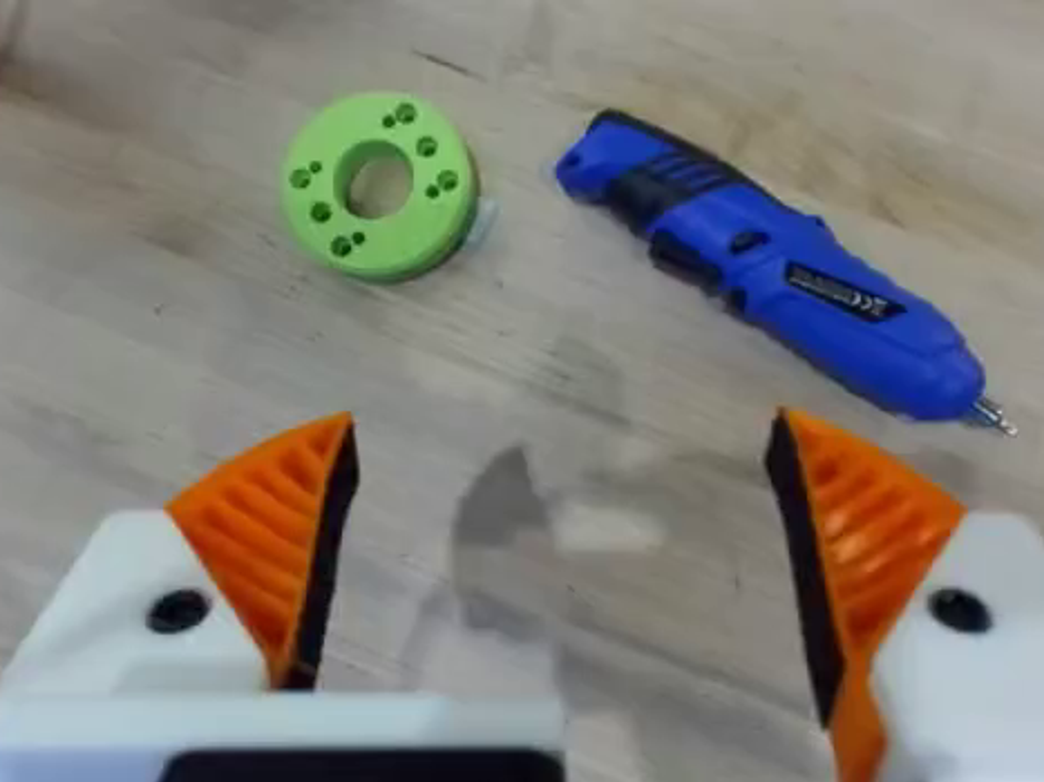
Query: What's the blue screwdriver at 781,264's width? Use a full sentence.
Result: A gripper closing on the blue screwdriver at 781,264 needs an opening of about 5.2cm.
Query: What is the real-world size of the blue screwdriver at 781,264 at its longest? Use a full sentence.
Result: In the real world, the longest dimension of the blue screwdriver at 781,264 is about 22.8cm.
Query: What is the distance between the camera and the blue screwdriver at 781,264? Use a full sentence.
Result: The blue screwdriver at 781,264 sits 34.3cm from the camera.
